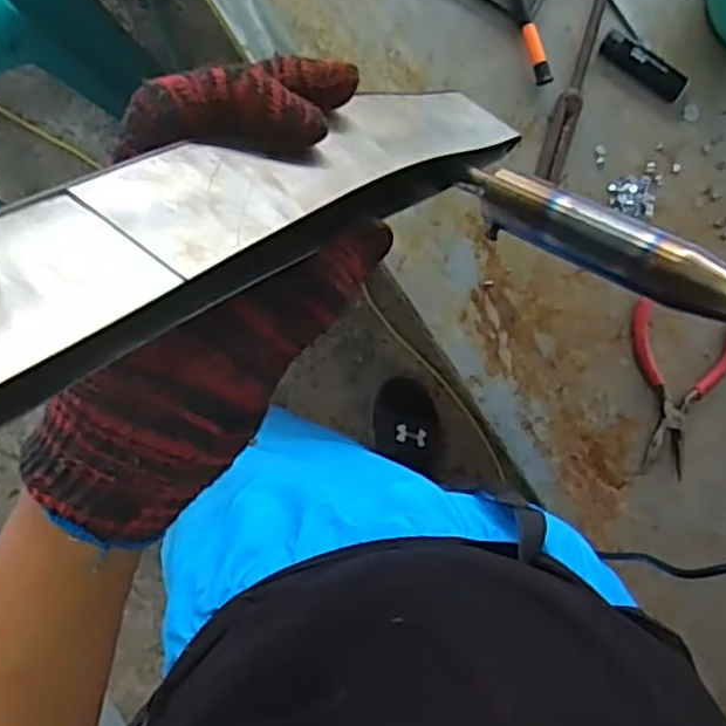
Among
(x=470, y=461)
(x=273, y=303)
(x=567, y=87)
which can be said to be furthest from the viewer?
(x=470, y=461)

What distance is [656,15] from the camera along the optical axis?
2.114 ft

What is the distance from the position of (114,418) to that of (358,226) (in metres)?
0.095

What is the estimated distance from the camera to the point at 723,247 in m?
0.665

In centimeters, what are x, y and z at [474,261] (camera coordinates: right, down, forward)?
(9.5, -8.6, 65.4)

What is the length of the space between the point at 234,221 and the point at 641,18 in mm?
573

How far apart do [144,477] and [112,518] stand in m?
0.017

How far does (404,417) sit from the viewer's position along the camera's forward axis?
1.386 metres

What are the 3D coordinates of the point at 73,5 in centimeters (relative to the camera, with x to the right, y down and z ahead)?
(-27.1, -33.5, 74.3)

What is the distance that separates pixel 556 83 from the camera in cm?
64.3

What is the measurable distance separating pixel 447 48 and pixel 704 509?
45.8 cm

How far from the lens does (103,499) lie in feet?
0.805

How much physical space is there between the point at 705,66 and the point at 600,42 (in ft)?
0.319

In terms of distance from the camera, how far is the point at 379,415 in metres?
1.395

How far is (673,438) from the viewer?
668 millimetres

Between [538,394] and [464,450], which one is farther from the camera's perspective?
[464,450]

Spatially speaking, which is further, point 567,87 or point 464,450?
point 464,450

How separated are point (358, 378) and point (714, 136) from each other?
33.79 inches

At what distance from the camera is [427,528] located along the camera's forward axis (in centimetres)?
52.5

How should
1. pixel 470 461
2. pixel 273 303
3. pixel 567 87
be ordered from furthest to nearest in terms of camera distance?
pixel 470 461
pixel 567 87
pixel 273 303

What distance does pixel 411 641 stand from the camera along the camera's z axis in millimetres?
339

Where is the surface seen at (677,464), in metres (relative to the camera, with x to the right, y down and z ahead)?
(0.275, 0.088, 0.671)

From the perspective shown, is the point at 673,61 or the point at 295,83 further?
the point at 673,61
